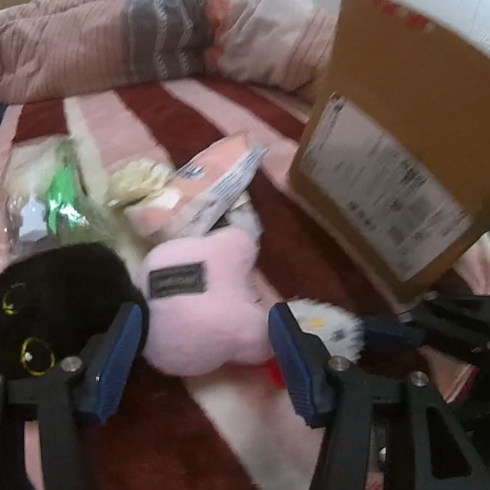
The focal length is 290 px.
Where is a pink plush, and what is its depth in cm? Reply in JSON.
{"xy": [198, 332], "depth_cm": 12.0}
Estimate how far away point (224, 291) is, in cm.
13.0
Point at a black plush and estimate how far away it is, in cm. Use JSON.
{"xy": [63, 296], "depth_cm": 11.8}
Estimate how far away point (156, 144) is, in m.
0.27
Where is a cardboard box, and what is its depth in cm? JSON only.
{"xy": [421, 136], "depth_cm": 12.6}
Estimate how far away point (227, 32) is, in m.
0.37
